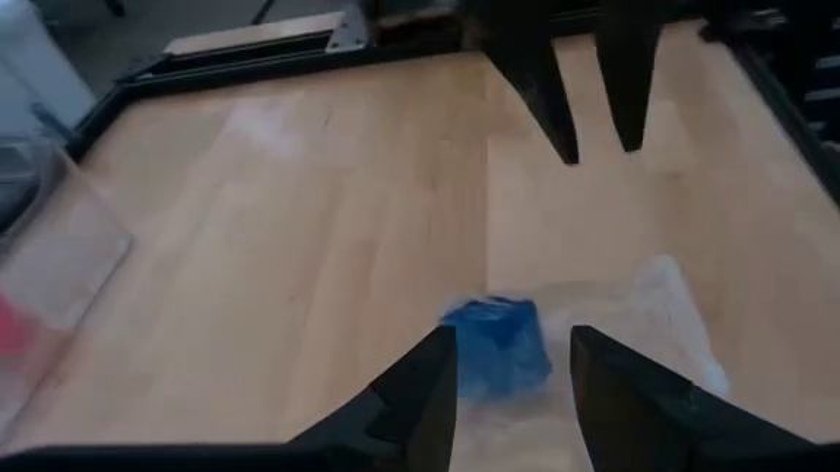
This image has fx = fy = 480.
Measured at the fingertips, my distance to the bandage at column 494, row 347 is 0.140 metres.
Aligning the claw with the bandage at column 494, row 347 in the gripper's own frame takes 0.002 metres to the right and 0.068 metres down.
